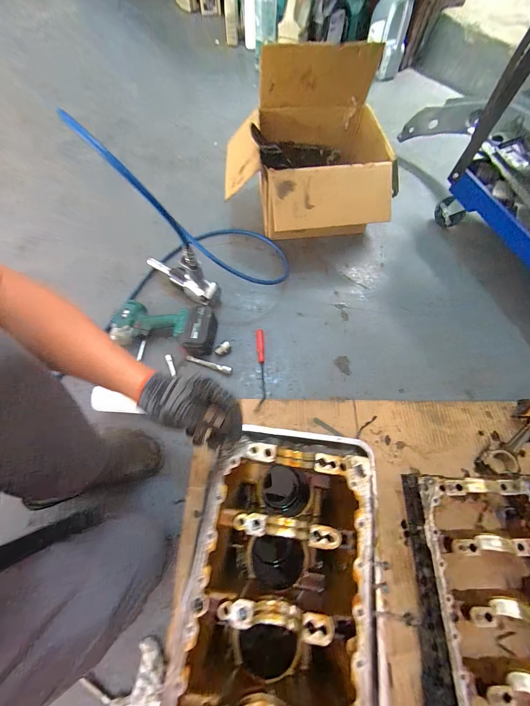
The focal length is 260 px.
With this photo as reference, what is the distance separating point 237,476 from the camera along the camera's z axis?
1.513 ft

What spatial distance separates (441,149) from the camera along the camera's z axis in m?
1.02

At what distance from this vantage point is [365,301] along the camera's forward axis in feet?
2.62

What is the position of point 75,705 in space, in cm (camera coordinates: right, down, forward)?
(-31.7, 59.1, 45.5)

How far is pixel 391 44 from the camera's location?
125.4 centimetres

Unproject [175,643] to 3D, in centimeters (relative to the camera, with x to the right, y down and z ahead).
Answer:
(-10.7, 34.8, 32.3)

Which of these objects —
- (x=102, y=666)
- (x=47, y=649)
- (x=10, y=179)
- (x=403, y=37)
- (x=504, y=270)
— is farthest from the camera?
(x=403, y=37)

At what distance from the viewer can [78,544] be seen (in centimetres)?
39.6

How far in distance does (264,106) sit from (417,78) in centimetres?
129.8

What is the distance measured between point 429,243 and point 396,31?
3.983 ft

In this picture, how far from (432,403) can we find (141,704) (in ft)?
2.63

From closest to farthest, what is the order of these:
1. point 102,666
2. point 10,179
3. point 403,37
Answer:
point 102,666 < point 10,179 < point 403,37

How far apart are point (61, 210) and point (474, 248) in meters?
1.48

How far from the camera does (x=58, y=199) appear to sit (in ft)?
3.35

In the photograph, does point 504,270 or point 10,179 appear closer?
point 504,270

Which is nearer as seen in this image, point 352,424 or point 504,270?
point 352,424

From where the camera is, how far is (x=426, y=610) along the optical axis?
465 mm

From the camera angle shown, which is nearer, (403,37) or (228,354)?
(228,354)

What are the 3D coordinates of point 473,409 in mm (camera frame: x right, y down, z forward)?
(522, 142, 651)

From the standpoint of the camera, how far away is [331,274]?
828 millimetres

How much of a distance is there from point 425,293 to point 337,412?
502mm

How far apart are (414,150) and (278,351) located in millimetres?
1080

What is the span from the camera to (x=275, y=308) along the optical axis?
2.562 feet
